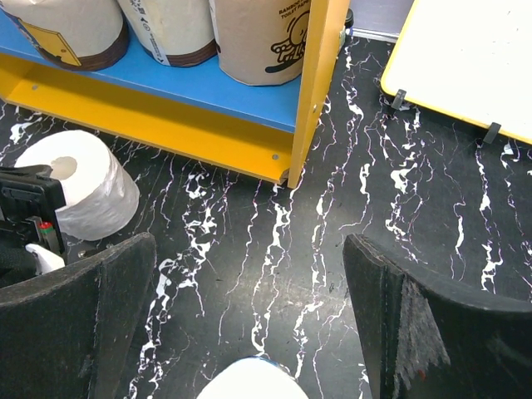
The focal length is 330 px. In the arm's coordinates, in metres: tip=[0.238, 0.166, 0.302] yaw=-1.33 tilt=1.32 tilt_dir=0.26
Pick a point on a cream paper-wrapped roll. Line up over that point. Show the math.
Cream paper-wrapped roll: at (80, 35)
Where the gripper would land: (265, 313)
Error right in the picture ≈ -0.178 m
Error up in the picture ≈ 0.243 m
Picture right, in the arm's axes = (cos(yaw), sin(yaw)) = (cos(-1.33), sin(-1.33)) = (0.238, -0.971)
Picture up, in the arm's axes = (-sin(yaw), cos(yaw)) = (0.971, 0.238)
Move = error right × picture right + error up × picture up = -0.178 × (0.238, -0.971) + 0.243 × (0.971, 0.238) = (0.194, 0.231) m
Goal = tip + move = (0.238, 0.166) + (0.194, 0.231) = (0.432, 0.397) m
Distance to move = √(0.194² + 0.231²) = 0.302 m
Already lined up (within 0.02 m)? 0.302 ≥ 0.02, so no
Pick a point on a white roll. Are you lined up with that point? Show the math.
White roll: at (100, 191)
Where the gripper would land: (265, 313)
Error right in the picture ≈ -0.187 m
Error up in the picture ≈ 0.124 m
Picture right, in the arm's axes = (cos(yaw), sin(yaw)) = (cos(-1.33), sin(-1.33)) = (0.238, -0.971)
Picture up, in the arm's axes = (-sin(yaw), cos(yaw)) = (0.971, 0.238)
Move = error right × picture right + error up × picture up = -0.187 × (0.238, -0.971) + 0.124 × (0.971, 0.238) = (0.076, 0.211) m
Goal = tip + move = (0.238, 0.166) + (0.076, 0.211) = (0.314, 0.377) m
Distance to move = √(0.076² + 0.211²) = 0.224 m
Lined up (within 0.02 m)? 0.224 ≥ 0.02, so no
